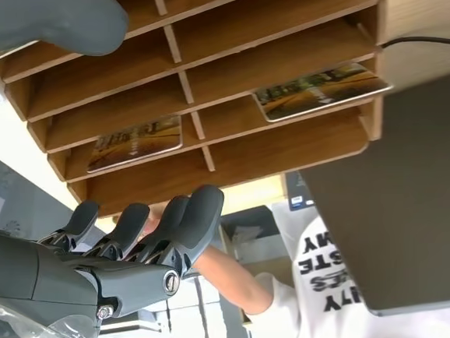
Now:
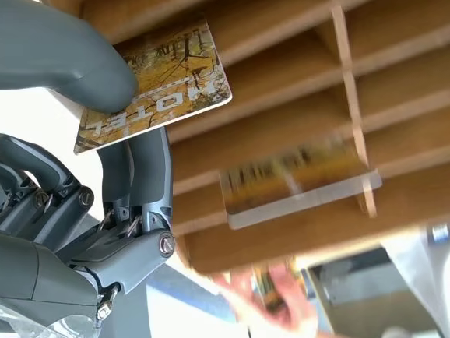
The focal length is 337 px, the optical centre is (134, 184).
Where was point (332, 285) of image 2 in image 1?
[241, 247]
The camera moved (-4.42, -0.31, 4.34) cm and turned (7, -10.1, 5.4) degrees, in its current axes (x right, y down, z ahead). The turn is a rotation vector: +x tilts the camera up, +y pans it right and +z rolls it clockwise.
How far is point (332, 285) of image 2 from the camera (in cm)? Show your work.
In image 1: (241, 247)
Lens distortion: small
Without the rotation = (241, 247) rotated by (-7, 10.1, -5.4) degrees = (324, 283)
Disparity in x = 324 - 332 = -8 px, too small to triangulate
Depth ≈ 255.7 cm
